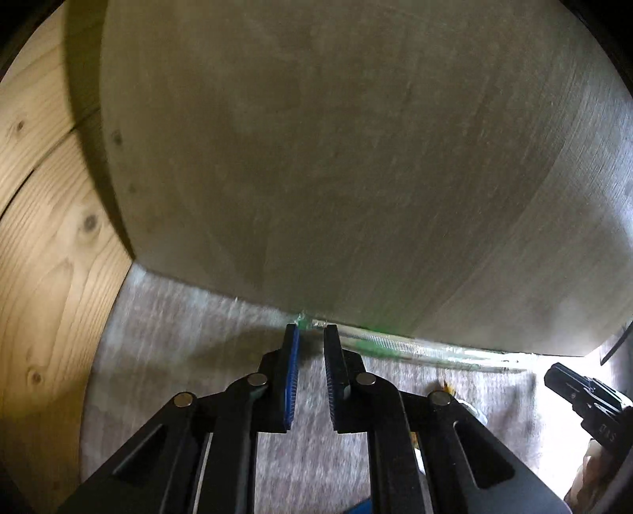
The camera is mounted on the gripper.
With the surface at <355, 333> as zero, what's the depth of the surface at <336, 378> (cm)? -5.7 centimeters
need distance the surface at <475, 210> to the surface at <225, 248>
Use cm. 11.4 centimeters
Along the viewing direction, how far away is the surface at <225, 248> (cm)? 11.6 centimeters
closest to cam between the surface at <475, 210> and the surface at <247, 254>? the surface at <475, 210>
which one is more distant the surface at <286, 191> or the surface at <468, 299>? the surface at <468, 299>
